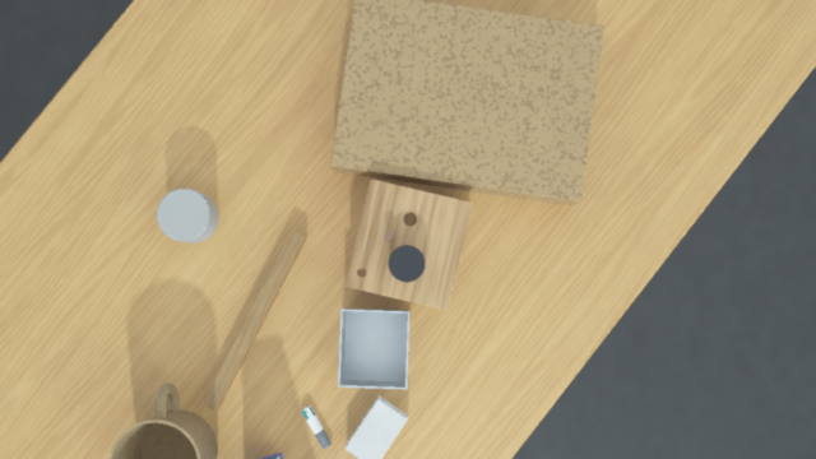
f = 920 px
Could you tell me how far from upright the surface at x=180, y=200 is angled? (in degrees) ~90 deg
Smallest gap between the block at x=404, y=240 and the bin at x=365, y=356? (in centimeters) ~0.9 cm
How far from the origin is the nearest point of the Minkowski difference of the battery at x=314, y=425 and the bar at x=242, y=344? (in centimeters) ~7.5 cm
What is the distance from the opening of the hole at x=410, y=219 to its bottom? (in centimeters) ~1.1 cm
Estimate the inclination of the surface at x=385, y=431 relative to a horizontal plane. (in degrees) ~0 deg
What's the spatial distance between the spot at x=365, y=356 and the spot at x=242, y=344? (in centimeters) ~12.2 cm
